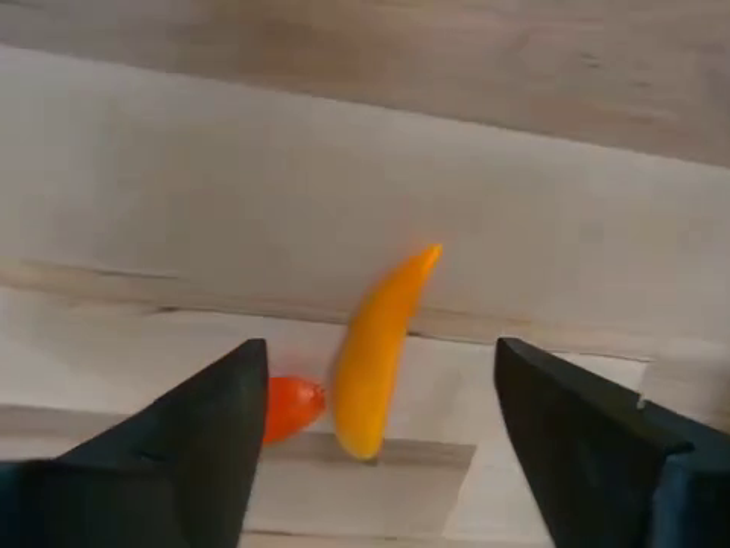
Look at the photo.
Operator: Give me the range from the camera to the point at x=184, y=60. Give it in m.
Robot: 0.090 metres
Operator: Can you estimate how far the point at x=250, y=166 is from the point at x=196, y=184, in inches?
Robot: 0.5 inches
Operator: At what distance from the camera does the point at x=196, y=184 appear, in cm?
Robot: 10.2 centimetres
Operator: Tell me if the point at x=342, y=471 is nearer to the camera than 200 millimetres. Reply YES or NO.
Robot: YES
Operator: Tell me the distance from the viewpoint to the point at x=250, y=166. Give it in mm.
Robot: 101 millimetres
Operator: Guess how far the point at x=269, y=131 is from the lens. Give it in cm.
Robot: 9.8 centimetres
